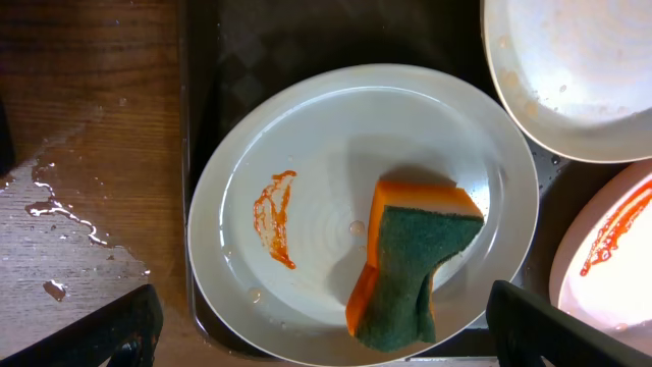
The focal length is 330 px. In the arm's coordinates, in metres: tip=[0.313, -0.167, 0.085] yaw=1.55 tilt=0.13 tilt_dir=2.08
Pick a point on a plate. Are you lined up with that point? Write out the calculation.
Plate: at (370, 122)
Going straight down, the gripper lands at: (306, 181)
Offset right in the picture ≈ 0.032 m
Offset up in the picture ≈ 0.032 m
Picture right, in the arm's axes = (cos(yaw), sin(yaw)) = (cos(1.55), sin(1.55)) = (0.021, 1.000)
Picture up, in the arm's axes = (-sin(yaw), cos(yaw)) = (-1.000, 0.021)
Move = offset right × picture right + offset up × picture up = 0.032 × (0.021, 1.000) + 0.032 × (-1.000, 0.021) = (-0.031, 0.033) m
New position = tip + move = (0.313, -0.167) + (-0.031, 0.033) = (0.282, -0.134) m
Distance to move = √((-0.031)² + 0.033²) = 0.045 m
Lined up (within 0.02 m)? 0.045 ≥ 0.02, so no
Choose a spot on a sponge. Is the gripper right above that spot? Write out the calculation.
Sponge: at (426, 222)
Going straight down, the gripper lands at: (306, 181)
Offset right in the picture ≈ 0.055 m
Offset up in the picture ≈ -0.009 m
Picture right, in the arm's axes = (cos(yaw), sin(yaw)) = (cos(1.55), sin(1.55)) = (0.021, 1.000)
Picture up, in the arm's axes = (-sin(yaw), cos(yaw)) = (-1.000, 0.021)
Move = offset right × picture right + offset up × picture up = 0.055 × (0.021, 1.000) + (-0.009) × (-1.000, 0.021) = (0.010, 0.055) m
New position = tip + move = (0.313, -0.167) + (0.010, 0.055) = (0.323, -0.112) m
Distance to move = √(0.010² + 0.055²) = 0.056 m
Lined up (within 0.02 m)? 0.056 ≥ 0.02, so no
